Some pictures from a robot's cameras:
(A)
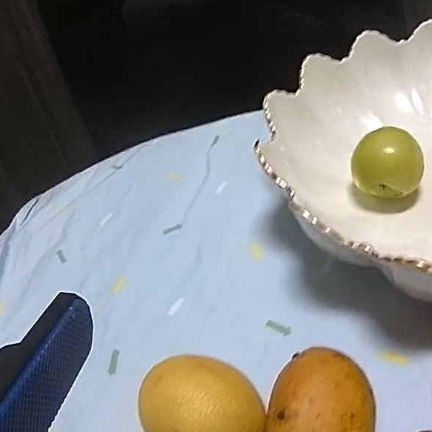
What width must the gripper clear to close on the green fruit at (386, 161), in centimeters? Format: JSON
{"value_cm": 4.8}
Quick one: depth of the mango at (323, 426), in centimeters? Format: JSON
{"value_cm": 16.2}
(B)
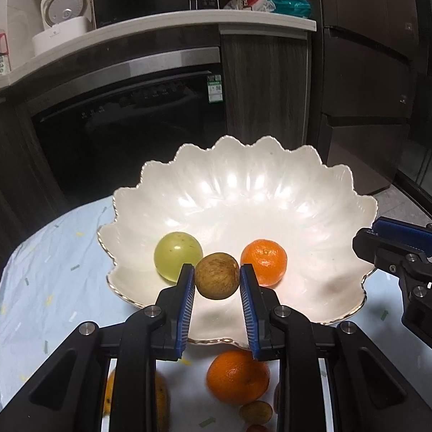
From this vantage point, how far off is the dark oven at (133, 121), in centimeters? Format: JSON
{"value_cm": 56.6}
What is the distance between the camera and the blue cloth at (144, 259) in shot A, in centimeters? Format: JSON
{"value_cm": 30.4}
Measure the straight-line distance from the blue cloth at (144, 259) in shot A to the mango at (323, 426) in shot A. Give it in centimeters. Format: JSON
{"value_cm": 18.3}
